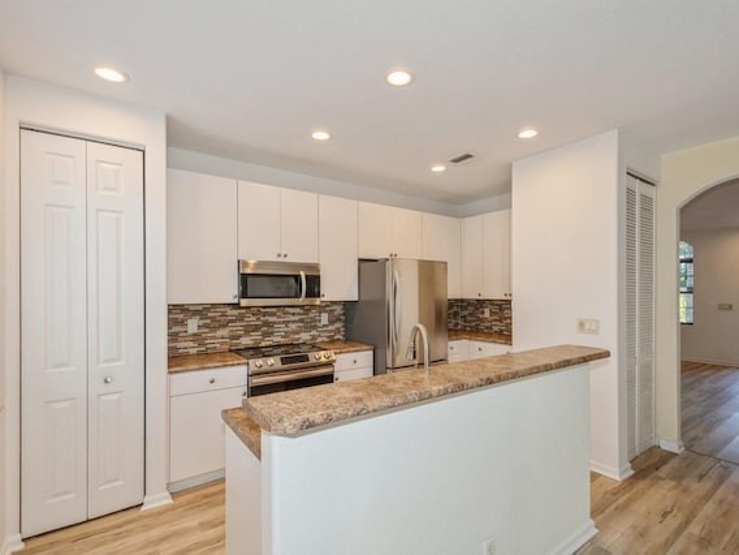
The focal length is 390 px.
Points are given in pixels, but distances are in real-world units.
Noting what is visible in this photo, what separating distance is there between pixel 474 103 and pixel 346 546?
2.39 m

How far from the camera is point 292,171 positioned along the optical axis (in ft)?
13.0

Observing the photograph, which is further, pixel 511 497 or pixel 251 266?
pixel 251 266

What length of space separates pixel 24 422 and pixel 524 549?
2738 mm

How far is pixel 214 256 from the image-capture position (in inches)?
125

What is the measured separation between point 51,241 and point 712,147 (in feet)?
15.7

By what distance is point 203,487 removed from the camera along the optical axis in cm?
285

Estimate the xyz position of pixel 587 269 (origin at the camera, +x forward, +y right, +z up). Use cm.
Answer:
(298, 171, 7)

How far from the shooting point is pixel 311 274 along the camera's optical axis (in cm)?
362

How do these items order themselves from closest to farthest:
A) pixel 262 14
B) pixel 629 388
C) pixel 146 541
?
pixel 262 14, pixel 146 541, pixel 629 388

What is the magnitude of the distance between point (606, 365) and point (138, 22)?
3534mm

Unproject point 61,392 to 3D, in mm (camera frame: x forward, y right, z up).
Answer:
(2354, -1790, -672)

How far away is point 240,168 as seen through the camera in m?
3.69

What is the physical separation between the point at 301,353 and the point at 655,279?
3177 millimetres

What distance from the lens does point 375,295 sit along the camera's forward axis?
378cm

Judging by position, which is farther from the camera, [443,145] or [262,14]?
[443,145]

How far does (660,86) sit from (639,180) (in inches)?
46.8

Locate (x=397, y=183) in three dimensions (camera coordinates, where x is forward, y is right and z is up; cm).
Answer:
(430, 32, 104)

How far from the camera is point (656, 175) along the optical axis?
3.31m

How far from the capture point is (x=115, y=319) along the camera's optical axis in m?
2.50

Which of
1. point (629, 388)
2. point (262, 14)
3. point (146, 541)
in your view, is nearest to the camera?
point (262, 14)

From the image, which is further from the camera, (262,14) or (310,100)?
(310,100)

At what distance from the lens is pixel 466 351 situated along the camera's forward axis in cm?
440
